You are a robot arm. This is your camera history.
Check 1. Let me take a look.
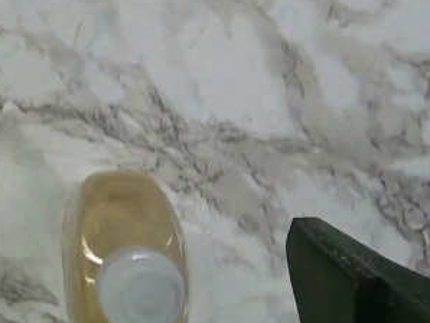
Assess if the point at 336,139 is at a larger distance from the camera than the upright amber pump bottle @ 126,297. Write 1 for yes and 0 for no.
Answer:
1
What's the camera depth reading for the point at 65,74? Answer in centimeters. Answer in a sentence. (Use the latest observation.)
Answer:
From where the picture was taken, the point at 65,74 is about 37 centimetres away.
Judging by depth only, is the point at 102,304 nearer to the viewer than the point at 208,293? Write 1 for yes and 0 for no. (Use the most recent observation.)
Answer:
1
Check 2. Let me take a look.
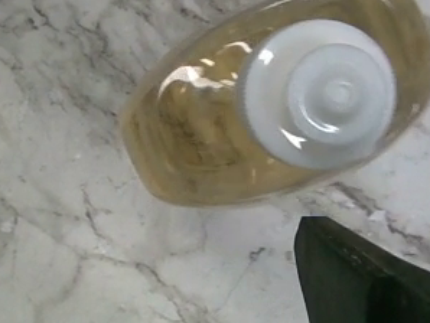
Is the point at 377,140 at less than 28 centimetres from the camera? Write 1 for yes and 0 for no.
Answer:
1
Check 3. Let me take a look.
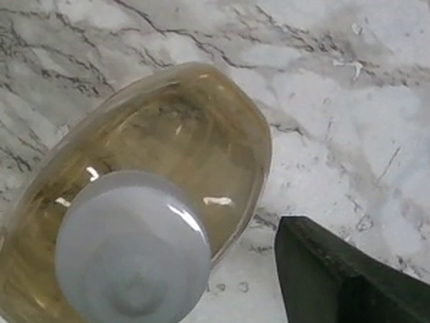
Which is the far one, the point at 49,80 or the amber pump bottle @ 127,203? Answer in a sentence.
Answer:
Measured from the camera, the farther of the point at 49,80 and the amber pump bottle @ 127,203 is the point at 49,80.
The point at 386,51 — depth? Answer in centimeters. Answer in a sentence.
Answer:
The estimated depth of the point at 386,51 from the camera is 30 centimetres.
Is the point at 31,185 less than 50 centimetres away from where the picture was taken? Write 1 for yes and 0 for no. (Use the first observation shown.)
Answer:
1
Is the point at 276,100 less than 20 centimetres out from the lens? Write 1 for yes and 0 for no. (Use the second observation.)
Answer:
1
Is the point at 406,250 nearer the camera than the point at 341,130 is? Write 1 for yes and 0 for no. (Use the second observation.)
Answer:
0
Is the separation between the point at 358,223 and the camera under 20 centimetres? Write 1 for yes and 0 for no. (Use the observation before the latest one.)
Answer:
0
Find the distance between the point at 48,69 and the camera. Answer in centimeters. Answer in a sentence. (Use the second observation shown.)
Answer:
The estimated depth of the point at 48,69 from the camera is 28 centimetres.
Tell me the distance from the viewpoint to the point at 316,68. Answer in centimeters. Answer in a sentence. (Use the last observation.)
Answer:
The estimated depth of the point at 316,68 from the camera is 30 centimetres.
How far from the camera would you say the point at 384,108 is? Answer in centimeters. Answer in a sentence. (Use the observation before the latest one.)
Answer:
The camera sees the point at 384,108 at a depth of 11 centimetres.
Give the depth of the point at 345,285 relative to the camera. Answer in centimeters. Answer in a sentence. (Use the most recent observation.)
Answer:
The distance between the lens and the point at 345,285 is 10 centimetres.
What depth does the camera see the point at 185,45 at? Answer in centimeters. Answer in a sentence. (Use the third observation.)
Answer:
Seen from the camera, the point at 185,45 lies at a depth of 28 centimetres.
